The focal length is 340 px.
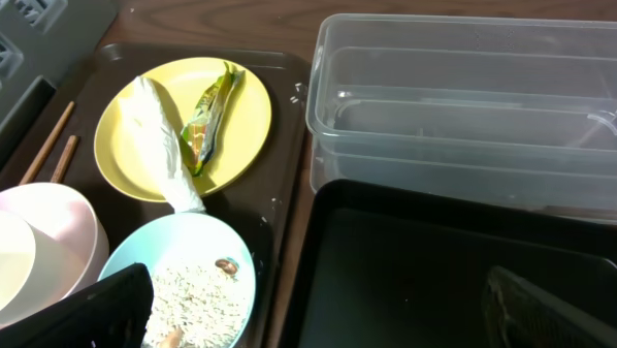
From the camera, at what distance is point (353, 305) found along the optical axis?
273 millimetres

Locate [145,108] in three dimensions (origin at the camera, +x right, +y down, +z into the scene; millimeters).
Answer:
(-171, -69, 353)

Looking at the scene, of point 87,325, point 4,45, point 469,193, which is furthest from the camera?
point 4,45

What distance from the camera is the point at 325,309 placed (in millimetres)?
273

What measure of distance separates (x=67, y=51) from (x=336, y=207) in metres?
0.382

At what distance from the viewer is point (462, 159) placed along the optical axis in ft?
0.774

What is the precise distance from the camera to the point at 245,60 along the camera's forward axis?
41.1 cm

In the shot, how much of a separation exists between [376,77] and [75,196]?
0.976 feet

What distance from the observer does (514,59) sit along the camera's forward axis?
0.993ft

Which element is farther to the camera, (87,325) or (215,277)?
(215,277)

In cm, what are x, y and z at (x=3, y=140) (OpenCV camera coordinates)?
(-31.6, -3.4, 34.8)

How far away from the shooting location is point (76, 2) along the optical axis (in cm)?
41.7

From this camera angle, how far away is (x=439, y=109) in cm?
36.0

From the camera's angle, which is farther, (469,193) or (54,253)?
(469,193)

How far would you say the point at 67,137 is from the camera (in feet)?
1.221

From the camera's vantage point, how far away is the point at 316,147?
0.340m

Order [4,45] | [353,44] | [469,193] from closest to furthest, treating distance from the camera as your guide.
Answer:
[469,193] < [353,44] < [4,45]

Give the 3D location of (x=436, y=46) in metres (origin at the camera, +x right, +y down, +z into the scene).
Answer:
(0.118, -0.117, 0.304)

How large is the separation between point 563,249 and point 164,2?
0.572 metres

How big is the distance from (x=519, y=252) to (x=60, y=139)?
47.6 centimetres

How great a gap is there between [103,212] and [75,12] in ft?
0.885

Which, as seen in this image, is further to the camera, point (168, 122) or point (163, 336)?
point (168, 122)

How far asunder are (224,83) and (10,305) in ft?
0.849
